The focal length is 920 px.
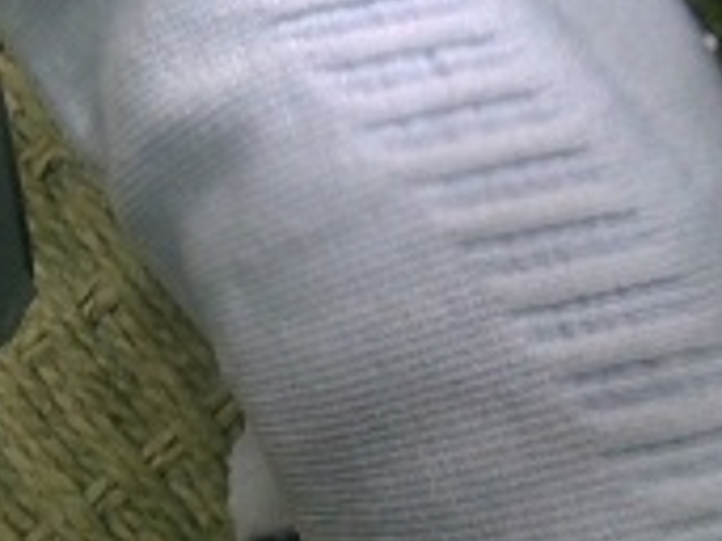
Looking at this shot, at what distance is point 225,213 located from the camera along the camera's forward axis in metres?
0.09

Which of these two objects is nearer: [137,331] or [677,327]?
[677,327]

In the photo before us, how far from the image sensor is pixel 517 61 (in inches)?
3.22

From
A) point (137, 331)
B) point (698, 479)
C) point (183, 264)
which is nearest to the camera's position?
point (698, 479)

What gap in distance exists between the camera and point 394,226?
79mm

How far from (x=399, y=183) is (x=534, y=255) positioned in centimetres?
1.3

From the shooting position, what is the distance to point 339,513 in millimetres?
86

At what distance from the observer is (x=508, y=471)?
0.250 ft

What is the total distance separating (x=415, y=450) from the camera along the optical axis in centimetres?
8.0

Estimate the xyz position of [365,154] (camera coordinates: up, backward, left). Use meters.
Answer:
(0.010, -0.080, 0.000)

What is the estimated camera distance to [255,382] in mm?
91

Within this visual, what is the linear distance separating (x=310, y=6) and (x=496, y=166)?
0.02 metres

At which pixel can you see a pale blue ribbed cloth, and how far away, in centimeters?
(487, 251), 7.8 centimeters

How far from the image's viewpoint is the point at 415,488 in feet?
0.26

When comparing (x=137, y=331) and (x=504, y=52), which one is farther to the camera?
(x=137, y=331)

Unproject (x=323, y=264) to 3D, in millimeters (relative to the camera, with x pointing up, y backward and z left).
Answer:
(1, -81, 3)

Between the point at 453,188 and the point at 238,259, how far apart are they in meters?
0.02
